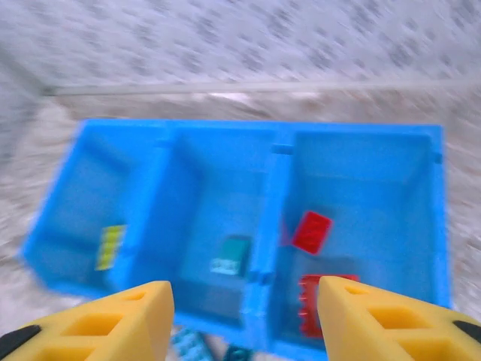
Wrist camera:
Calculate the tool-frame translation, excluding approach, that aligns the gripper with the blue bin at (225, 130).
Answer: left: 1.9 cm / down: 2.5 cm
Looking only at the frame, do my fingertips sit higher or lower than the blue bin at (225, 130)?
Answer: lower
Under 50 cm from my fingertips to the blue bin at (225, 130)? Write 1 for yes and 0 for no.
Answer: 1
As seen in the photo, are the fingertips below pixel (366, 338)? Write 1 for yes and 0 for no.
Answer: 0
